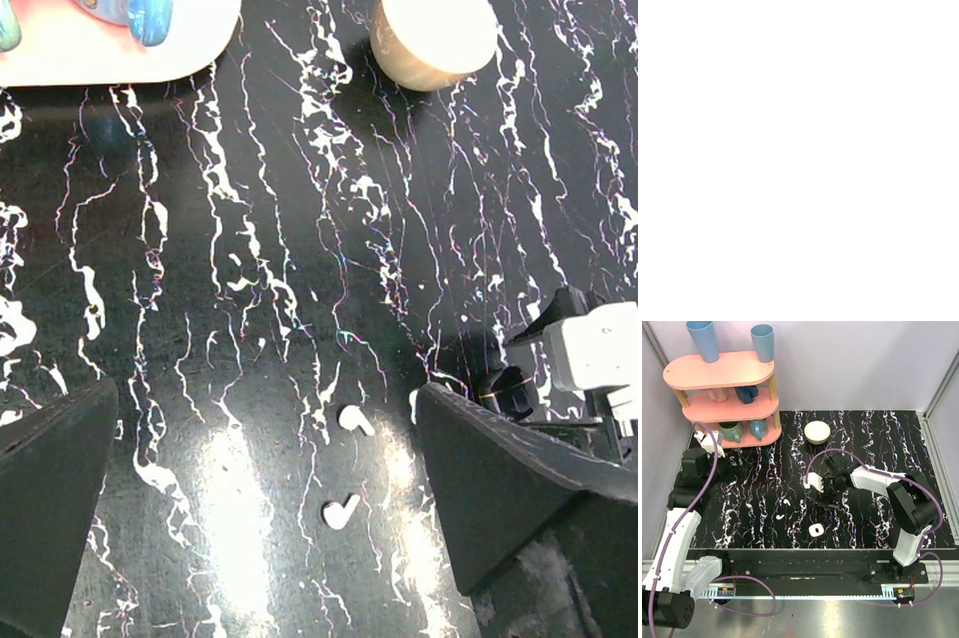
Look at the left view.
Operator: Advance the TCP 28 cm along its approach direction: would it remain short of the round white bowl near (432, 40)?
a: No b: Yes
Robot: b
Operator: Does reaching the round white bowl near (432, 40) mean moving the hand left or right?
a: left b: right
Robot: b
